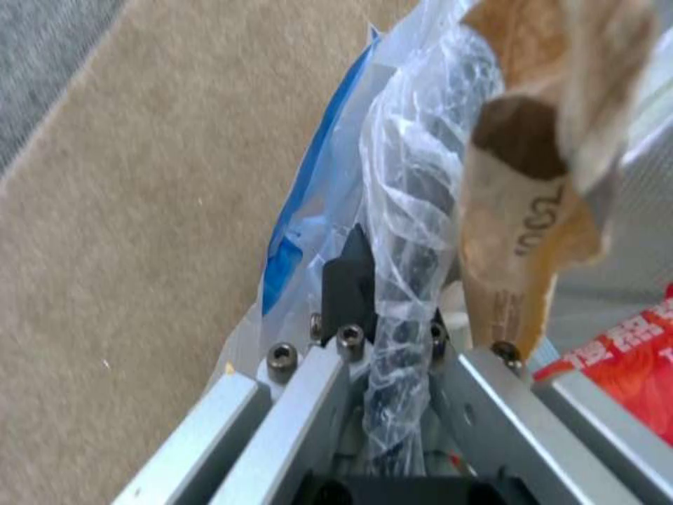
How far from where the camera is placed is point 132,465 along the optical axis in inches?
12.86

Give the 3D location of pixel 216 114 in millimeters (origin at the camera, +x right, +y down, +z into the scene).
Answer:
(-146, -130, 415)

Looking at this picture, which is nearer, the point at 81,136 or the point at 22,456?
the point at 22,456

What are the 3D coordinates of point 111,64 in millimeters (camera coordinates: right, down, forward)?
(-254, -162, 380)

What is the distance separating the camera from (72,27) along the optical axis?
0.372 m

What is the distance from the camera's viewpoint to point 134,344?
34.5 centimetres

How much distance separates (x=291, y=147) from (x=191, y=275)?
0.174 meters

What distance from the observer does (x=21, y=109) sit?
34.3cm

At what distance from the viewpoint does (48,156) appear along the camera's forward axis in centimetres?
34.5

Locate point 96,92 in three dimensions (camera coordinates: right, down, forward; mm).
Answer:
(-263, -135, 370)

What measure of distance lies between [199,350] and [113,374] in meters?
0.080

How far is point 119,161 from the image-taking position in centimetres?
36.7

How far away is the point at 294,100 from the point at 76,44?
0.246 metres

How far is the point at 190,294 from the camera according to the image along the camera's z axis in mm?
371

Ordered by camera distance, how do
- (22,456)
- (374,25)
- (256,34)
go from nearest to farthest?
(22,456)
(256,34)
(374,25)

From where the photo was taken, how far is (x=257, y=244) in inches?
16.06

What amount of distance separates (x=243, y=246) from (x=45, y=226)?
0.193 m

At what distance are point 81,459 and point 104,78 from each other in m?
0.297

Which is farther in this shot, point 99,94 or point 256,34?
point 256,34

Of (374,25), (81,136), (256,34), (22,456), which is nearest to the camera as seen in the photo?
(22,456)

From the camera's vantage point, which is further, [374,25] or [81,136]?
[374,25]

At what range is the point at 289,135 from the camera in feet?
1.464

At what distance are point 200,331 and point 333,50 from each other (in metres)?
0.346
